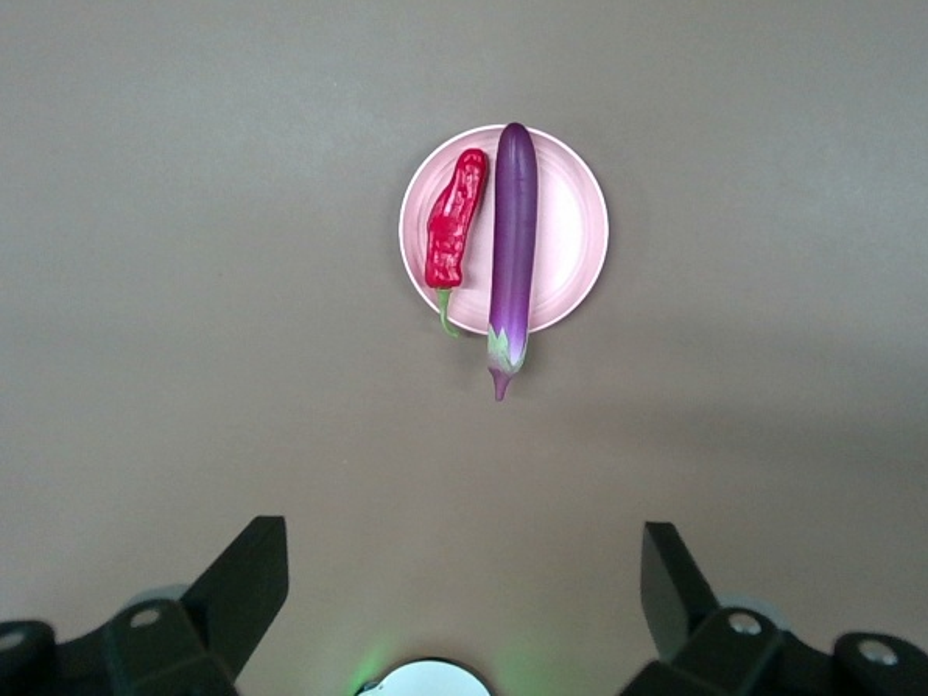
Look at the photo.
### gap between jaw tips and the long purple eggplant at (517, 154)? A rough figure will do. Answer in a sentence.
Measured at the fingertips, my distance to the long purple eggplant at (517, 154) is 43 cm.

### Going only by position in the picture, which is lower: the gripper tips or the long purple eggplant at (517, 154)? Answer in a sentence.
The gripper tips are lower in the picture.

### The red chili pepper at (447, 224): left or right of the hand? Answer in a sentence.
Relative to the end effector, the red chili pepper at (447, 224) falls on the left.

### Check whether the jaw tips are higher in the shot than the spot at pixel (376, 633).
Yes.

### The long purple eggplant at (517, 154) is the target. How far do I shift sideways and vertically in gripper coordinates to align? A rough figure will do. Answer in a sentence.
The sideways and vertical offset from the gripper's axis to the long purple eggplant at (517, 154) is 2 cm to the right and 18 cm up.

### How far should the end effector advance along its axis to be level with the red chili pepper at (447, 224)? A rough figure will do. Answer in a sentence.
Along the gripper's pointing direction, the red chili pepper at (447, 224) lies ahead of the fingertips by 41 cm.

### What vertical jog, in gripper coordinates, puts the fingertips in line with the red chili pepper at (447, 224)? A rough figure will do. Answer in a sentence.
For the arm to point straight at the red chili pepper at (447, 224), its up/down shift in the gripper's frame is 12 cm up.

